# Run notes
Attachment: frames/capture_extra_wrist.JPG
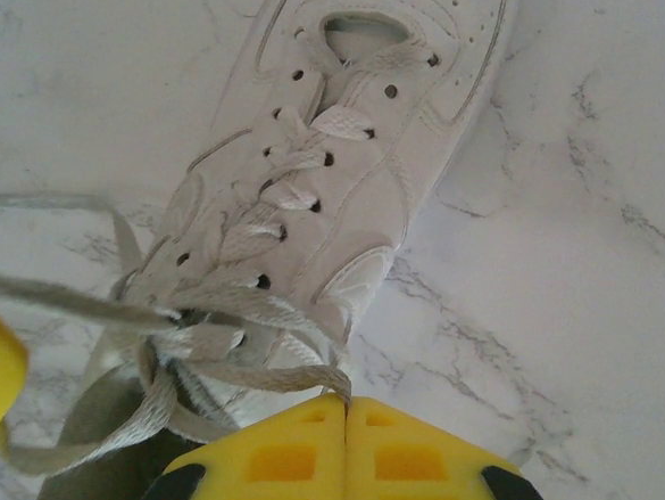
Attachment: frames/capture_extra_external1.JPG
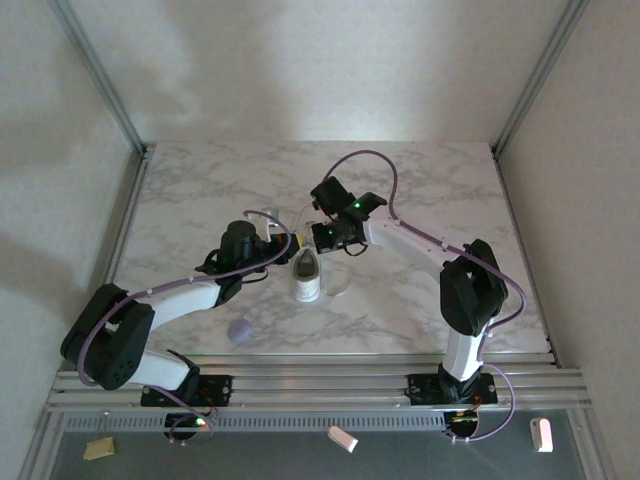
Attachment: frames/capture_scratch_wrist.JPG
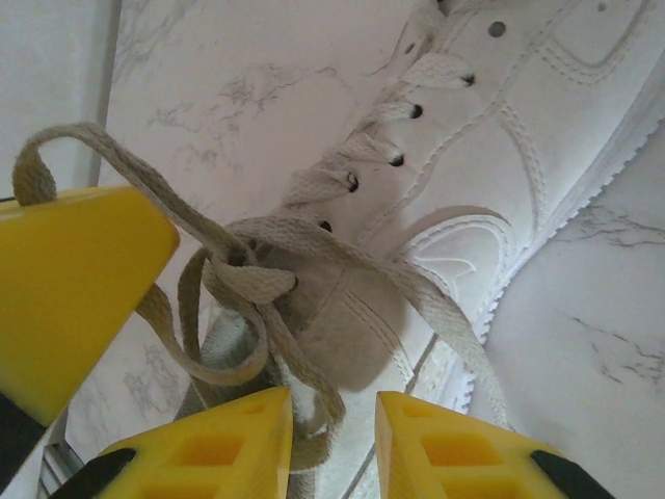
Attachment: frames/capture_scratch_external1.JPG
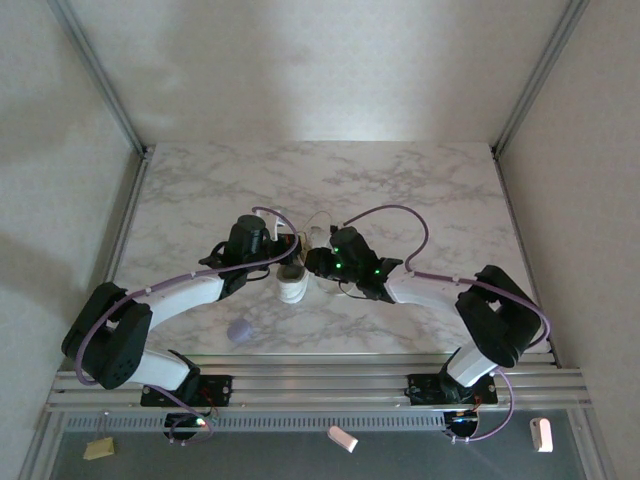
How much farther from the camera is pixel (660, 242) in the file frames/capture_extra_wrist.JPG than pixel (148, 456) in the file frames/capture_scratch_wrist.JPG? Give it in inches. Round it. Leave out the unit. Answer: 4
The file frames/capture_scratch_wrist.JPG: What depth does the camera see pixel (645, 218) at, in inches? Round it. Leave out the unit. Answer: 5
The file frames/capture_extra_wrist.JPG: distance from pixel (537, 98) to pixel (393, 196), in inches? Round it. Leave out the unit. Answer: 4
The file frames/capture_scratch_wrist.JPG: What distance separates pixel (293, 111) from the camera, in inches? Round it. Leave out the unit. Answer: 10
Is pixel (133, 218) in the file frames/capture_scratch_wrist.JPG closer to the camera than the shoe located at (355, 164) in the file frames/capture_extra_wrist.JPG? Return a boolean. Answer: True
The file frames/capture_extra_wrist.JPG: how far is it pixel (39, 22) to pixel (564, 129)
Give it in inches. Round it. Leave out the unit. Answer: 10
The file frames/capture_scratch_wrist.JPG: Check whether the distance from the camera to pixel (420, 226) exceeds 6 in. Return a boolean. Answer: False
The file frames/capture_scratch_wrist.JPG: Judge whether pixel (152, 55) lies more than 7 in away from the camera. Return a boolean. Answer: True
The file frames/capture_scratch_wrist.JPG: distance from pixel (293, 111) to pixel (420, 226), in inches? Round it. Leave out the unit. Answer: 7
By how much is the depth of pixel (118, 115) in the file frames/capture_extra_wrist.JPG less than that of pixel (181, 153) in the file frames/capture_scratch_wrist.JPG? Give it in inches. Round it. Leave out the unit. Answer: 6
